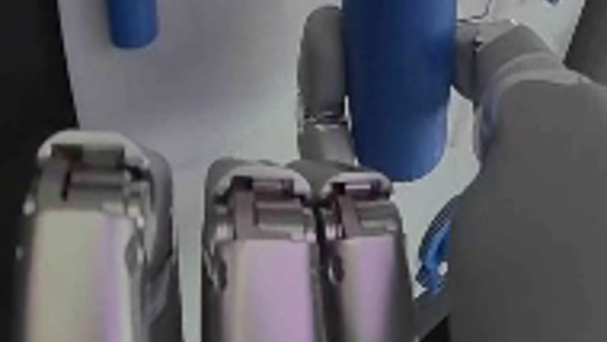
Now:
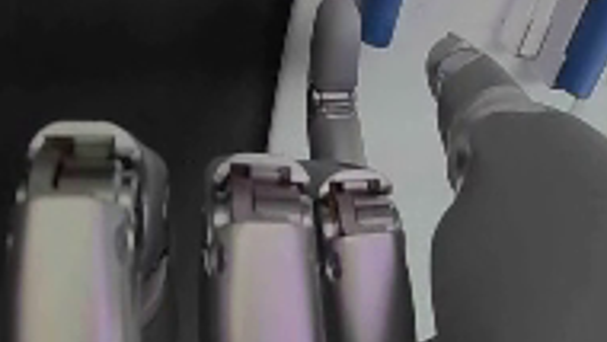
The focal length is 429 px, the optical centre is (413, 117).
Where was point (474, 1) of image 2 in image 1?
out of view
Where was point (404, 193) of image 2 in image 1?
hidden
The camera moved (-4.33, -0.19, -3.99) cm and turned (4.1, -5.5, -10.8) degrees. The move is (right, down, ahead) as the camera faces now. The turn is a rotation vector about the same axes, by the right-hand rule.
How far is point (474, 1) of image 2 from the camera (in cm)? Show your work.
Same point in image 1: out of view, so can't triangulate
Depth by eye ≈ 19.5 cm
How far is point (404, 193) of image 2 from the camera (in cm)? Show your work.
Same point in image 1: hidden, so can't triangulate
Depth by eye ≈ 23.2 cm
